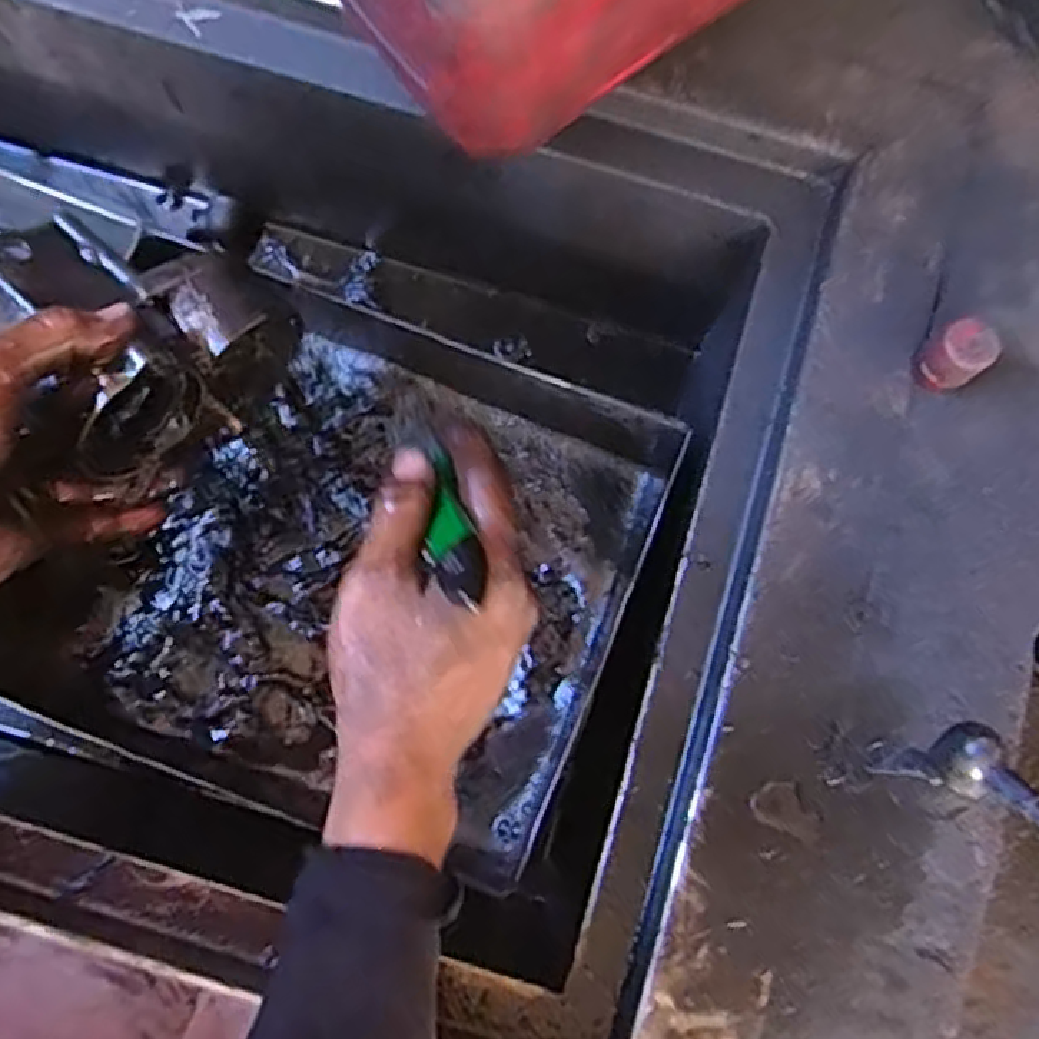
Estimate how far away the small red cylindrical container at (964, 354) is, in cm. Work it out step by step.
Edge pixels: (919, 382), (993, 328)
Real size ~ 4.0 cm
Apparent size = sqrt((993 - 919)**2 + (382 - 328)**2) = 92 px
Focal length ~ 920 px
Distance from the camera = focal length * real size / apparent size = 920 * 4.0 / 92 = 40.0 cm
